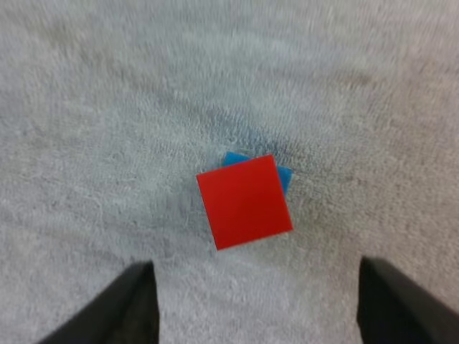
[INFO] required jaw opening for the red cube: 1.5 inches
